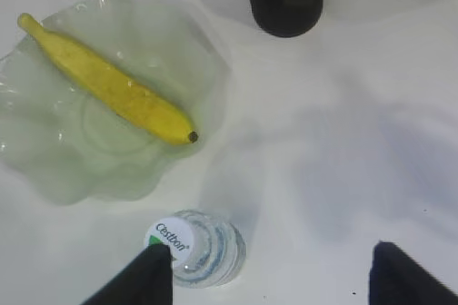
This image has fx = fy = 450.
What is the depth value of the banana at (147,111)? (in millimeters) 427 millimeters
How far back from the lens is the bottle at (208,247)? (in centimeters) 29.2 centimeters
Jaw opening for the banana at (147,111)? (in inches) 1.4 inches
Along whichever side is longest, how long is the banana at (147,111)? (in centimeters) 21.1 centimeters
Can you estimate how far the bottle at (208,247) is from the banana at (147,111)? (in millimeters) 185 millimeters
